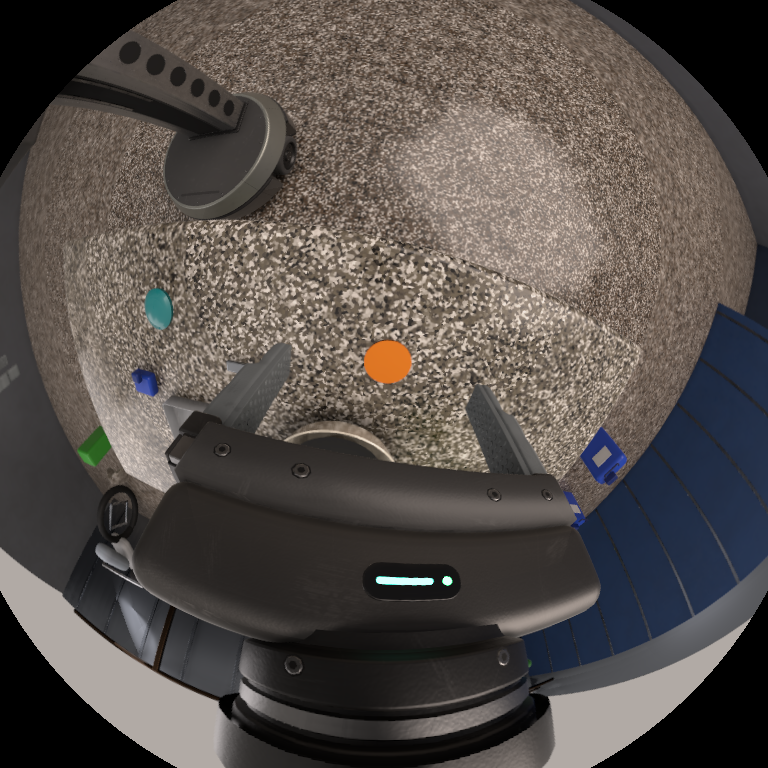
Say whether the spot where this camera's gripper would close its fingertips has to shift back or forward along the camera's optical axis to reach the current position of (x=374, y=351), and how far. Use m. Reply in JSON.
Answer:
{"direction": "forward", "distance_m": 0.170}

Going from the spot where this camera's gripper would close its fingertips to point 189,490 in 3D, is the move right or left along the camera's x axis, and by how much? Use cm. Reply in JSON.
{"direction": "left", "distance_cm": 4.1}

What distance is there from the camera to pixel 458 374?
343mm

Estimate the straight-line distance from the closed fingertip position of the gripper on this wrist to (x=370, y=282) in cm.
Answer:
17.3

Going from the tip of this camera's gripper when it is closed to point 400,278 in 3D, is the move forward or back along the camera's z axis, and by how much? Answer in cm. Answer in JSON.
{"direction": "forward", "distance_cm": 12.8}

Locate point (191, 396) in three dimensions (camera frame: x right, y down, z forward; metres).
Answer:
(-0.327, 0.021, 0.363)

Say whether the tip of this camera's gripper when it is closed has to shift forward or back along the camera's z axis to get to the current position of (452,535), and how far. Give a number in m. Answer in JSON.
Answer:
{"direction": "back", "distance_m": 0.102}

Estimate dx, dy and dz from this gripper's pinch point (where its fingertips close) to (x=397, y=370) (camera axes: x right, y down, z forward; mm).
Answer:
(17, -14, 183)

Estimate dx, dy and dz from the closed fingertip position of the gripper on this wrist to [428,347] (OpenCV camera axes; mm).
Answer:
(56, -43, 171)

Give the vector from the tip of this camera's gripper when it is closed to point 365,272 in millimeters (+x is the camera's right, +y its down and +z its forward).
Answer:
(-21, -122, 125)

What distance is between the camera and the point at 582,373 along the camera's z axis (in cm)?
34.1

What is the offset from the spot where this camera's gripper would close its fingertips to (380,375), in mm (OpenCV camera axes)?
(-5, -8, 187)

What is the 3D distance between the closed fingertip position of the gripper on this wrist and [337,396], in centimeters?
21.9

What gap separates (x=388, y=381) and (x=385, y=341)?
0.06m

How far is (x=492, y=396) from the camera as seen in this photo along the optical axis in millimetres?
142

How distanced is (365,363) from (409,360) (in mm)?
56

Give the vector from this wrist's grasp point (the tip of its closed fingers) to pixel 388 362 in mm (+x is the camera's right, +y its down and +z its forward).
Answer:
(6, -24, 178)

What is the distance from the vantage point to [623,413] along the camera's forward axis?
1.41 meters

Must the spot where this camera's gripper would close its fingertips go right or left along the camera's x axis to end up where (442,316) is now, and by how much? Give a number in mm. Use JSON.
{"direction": "right", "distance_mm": 70}

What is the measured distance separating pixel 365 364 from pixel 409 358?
0.06m
